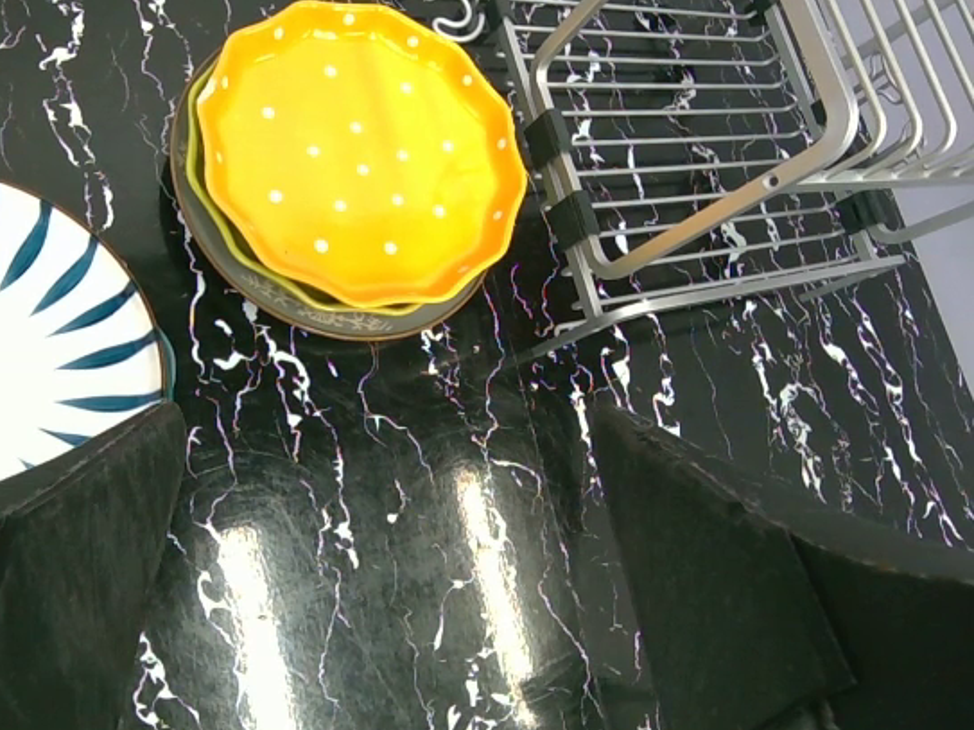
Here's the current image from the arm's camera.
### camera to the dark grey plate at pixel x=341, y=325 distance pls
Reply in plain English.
The dark grey plate at pixel x=341, y=325 lies at roughly 40 cm from the camera.

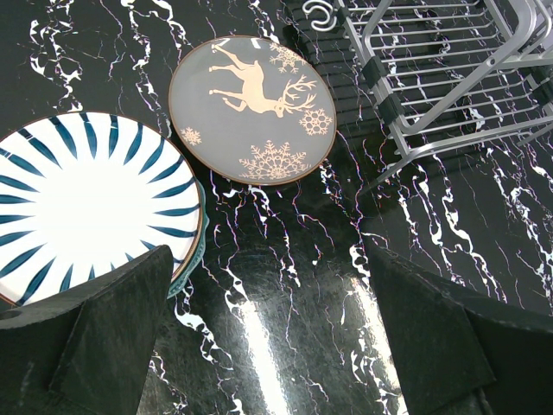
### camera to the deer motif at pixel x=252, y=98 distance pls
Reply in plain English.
The deer motif at pixel x=252, y=98 lies at roughly 44 cm from the camera.

